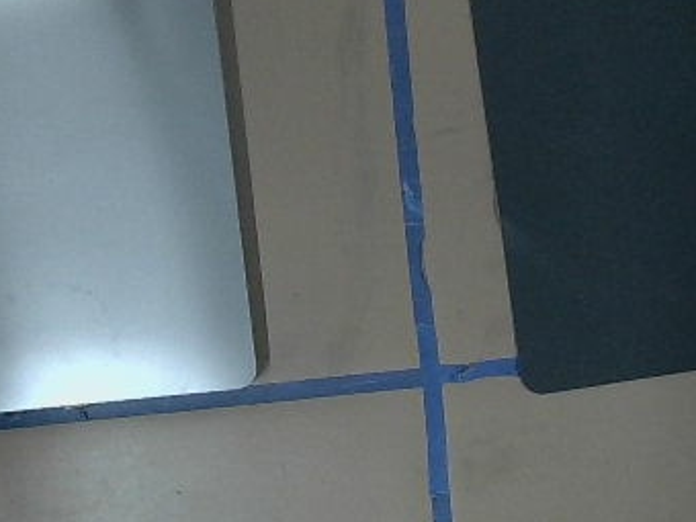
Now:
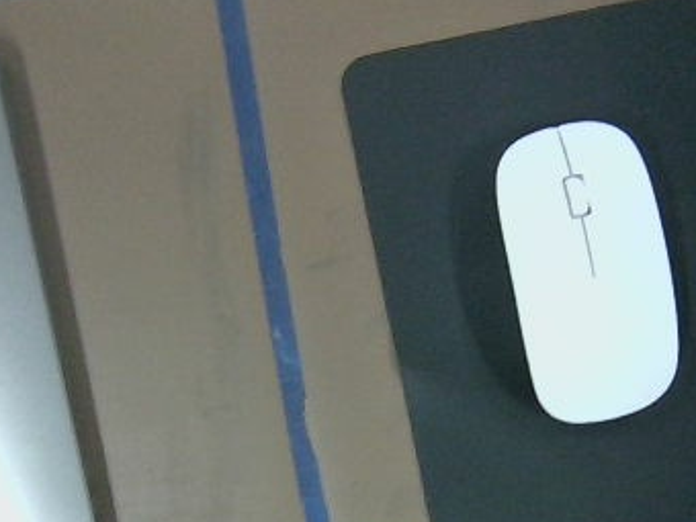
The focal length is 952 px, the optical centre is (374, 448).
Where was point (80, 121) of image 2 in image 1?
[263, 10]
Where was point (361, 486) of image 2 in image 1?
[464, 315]
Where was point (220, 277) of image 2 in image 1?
[362, 138]
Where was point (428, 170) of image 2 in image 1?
[532, 60]
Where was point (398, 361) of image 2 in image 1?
[499, 213]
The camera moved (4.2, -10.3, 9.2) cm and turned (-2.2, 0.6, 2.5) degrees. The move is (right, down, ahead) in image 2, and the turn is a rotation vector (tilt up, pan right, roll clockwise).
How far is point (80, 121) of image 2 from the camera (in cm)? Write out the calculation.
Match in image 1: (263, 10)
Lens distortion: small
With the camera's turn undone = (263, 10) rotated by (2.2, -0.6, -2.5) degrees = (231, -30)
Parallax in x = 231 - 80 = 151 px
Pixels from centre = 231 - 374 = -143 px
Depth = (focal length * move right - pixels from centre * move ahead) / parallax = (952 * 4.2 - (-143) * 9.2) / 151 = (3998.4 - (-1315.6)) / 151 = 5314 / 151 = 35.2 cm
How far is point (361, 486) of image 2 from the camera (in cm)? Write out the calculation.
Match in image 1: (464, 315)
Lens distortion: small
With the camera's turn undone = (464, 315) rotated by (2.2, -0.6, -2.5) degrees = (448, 274)
Parallax in y = 274 - 486 = -212 px
Pixels from centre = 274 - 448 = -174 px
Depth = (focal length * move down - pixels from centre * move ahead) / parallax = (952 * (-10.3) - (-174) * 9.2) / (-212) = (-9805.6 - (-1600.8)) / (-212) = -8204.8 / (-212) = 38.7 cm
